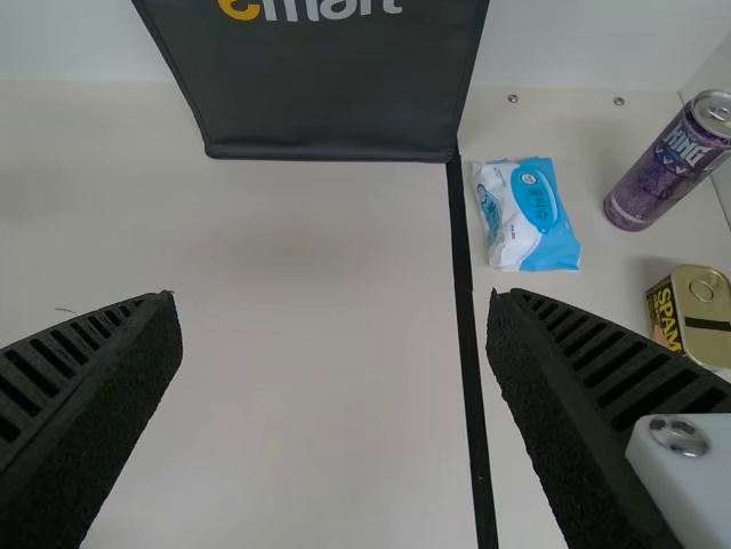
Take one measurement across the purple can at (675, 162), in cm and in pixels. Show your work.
Real size ≈ 5.4 cm
Opposite edges: (653, 143), (698, 182)
Size in the image = √((698 - 653)² + (182 - 143)²) = 60 px
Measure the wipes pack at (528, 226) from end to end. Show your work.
Real size ≈ 11.6 cm
Opposite edges: (514, 162), (538, 270)
Size in the image = √((538 - 514)² + (270 - 162)²) = 111 px
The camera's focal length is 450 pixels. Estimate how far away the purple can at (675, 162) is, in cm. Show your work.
Depth = focal length × real size / size in the image = 450 × 5.4 / 60 = 40.5 cm
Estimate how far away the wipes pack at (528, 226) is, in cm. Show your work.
Depth = focal length × real size / size in the image = 450 × 11.6 / 111 = 47.0 cm
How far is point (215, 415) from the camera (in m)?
0.413
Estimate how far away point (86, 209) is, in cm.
50.4
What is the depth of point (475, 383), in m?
0.429
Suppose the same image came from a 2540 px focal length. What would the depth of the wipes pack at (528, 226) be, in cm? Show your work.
Depth = focal length × real size / size in the image = 2540 × 11.6 / 111 = 265.4 cm
